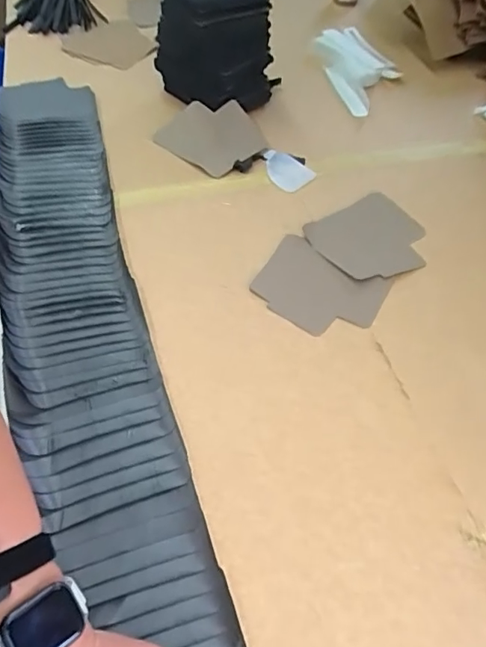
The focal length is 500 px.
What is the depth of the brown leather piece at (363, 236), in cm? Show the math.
Opposite edges: (303, 233), (425, 233)
True size ≈ 18.3 cm
Apparent size = 425 - 303 = 122 px
Distance from the camera = focal length · true size / apparent size = 500 · 18.3 / 122 = 75.0 cm
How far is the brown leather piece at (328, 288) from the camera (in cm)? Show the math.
Opposite edges: (263, 266), (375, 317)
True size ≈ 17.1 cm
Apparent size = √((375 - 263)² + (317 - 266)²) = 123 px
Distance from the camera = focal length · true size / apparent size = 500 · 17.1 / 123 = 69.5 cm
